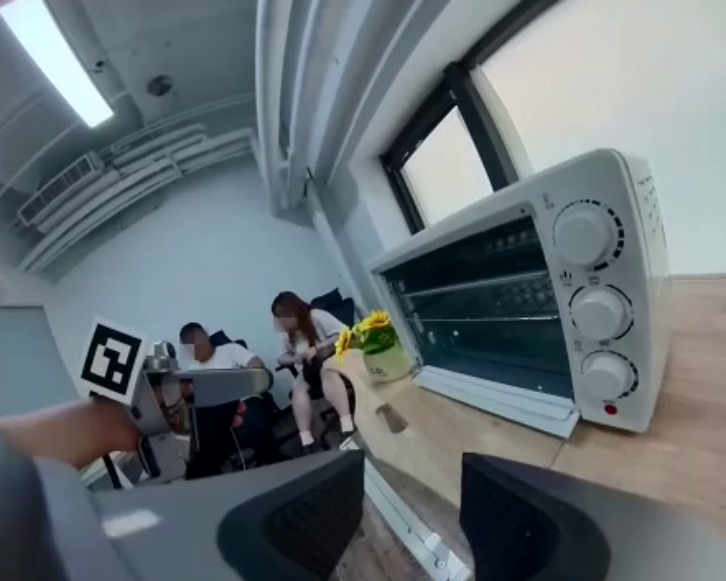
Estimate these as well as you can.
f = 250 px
[INFO] the surface at column 336, row 423 → the surface at column 338, row 106 length: 2.11m.
[INFO] the surface at column 239, row 308 farther than the surface at column 463, row 344 by: 1.97m.
[INFO] the surface at column 338, row 106 camera depth: 1.42m.
[INFO] estimated depth of the surface at column 211, row 188: 2.39m.
[INFO] depth of the surface at column 491, row 180: 1.04m.
